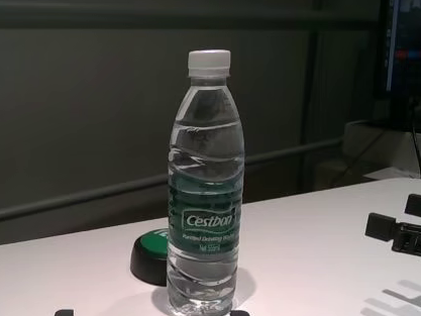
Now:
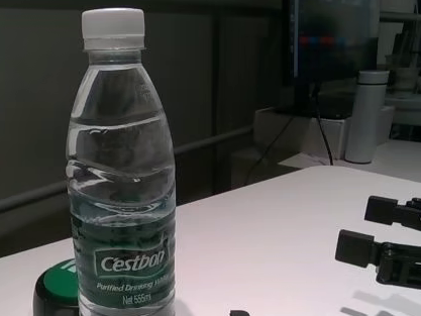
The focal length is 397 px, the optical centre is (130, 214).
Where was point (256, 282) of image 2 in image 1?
[313, 264]
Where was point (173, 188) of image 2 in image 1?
[241, 173]
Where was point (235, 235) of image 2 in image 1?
[302, 229]
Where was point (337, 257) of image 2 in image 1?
[367, 233]
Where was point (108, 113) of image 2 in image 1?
[201, 118]
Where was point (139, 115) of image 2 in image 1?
[222, 120]
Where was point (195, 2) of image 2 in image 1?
[291, 19]
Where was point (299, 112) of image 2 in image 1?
[392, 126]
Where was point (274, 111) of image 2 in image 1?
[365, 124]
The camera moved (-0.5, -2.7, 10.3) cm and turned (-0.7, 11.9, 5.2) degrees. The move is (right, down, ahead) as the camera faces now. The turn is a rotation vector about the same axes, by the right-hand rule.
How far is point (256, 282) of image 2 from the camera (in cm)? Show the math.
Same point in image 1: (313, 264)
Lens distortion: small
With the camera's turn undone = (313, 264) rotated by (0.7, -11.9, -5.2) degrees = (224, 244)
Shift in y = 244 - 282 = -38 px
Pixels from centre = 244 - 214 = 30 px
Depth = (focal length * move down - pixels from centre * move ahead) / shift = (397 * (-2.7) - 30 * 10.3) / (-38) = (-1071.9 - 309) / (-38) = -1380.9 / (-38) = 36.3 cm
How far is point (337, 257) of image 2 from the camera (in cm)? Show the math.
Same point in image 1: (367, 233)
Lens distortion: small
With the camera's turn undone = (367, 233) rotated by (0.7, -11.9, -5.2) degrees = (267, 211)
Shift in x = 267 - 337 = -70 px
Pixels from centre = 267 - 130 = 137 px
Depth = (focal length * move right - pixels from centre * move ahead) / shift = (397 * (-0.5) - 137 * 10.3) / (-70) = (-198.5 - 1411.1) / (-70) = -1609.6 / (-70) = 23.0 cm
